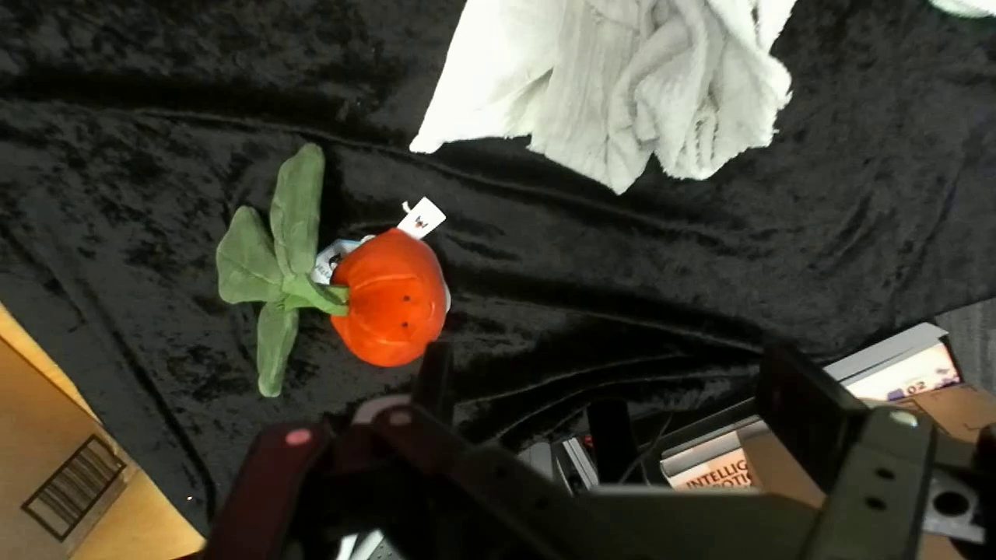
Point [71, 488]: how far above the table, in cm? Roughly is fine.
It's 4 cm up.

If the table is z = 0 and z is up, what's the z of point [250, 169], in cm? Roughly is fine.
It's 0 cm up.

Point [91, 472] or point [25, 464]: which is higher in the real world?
It's point [25, 464].

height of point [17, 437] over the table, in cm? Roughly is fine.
It's 3 cm up.

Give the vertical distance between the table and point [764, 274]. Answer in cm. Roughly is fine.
Its height is 0 cm.

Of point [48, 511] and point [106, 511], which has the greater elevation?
Point [48, 511] is higher.

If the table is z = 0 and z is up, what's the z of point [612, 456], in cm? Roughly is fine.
It's 9 cm up.

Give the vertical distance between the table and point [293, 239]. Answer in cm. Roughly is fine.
It's 6 cm up.

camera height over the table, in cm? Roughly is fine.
The camera is at 36 cm.

